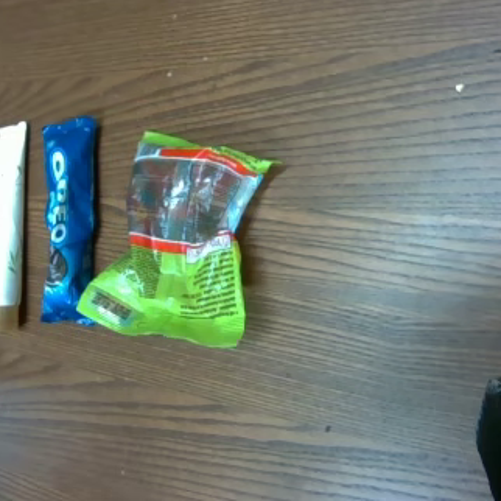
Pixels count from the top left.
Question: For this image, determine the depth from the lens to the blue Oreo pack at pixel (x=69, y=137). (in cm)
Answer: 47.1 centimeters

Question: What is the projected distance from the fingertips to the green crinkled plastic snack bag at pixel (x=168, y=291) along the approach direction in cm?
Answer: 25.9 centimeters

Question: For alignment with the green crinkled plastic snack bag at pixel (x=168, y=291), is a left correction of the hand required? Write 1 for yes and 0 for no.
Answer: 1

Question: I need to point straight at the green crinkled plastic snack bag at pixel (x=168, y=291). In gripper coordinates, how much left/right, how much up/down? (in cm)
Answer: left: 5.0 centimeters, down: 14.2 centimeters

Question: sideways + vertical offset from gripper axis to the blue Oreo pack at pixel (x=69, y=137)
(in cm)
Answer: left: 15.5 centimeters, down: 5.6 centimeters

